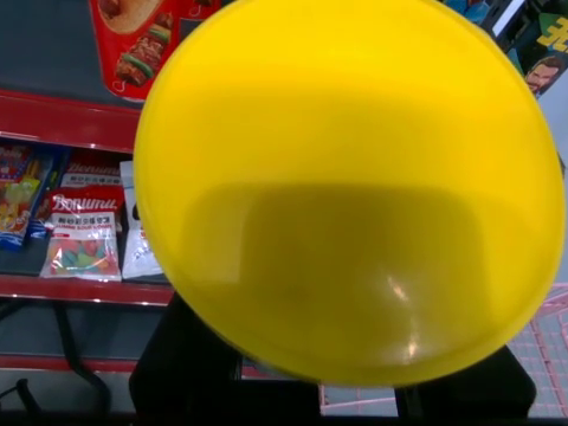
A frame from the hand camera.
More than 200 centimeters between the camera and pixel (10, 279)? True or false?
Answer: False.
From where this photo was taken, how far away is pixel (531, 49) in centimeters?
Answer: Roughly 33.6 centimeters.
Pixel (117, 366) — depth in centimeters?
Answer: 97.3 centimeters, roughly.
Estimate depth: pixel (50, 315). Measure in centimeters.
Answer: Roughly 97.5 centimeters from the viewpoint.
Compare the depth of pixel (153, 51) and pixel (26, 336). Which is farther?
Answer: Pixel (26, 336) is the farther one.
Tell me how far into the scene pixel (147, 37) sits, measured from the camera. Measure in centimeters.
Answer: I'd say 28.8 centimeters.
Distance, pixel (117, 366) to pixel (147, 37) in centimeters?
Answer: It comes to 91.5 centimeters.
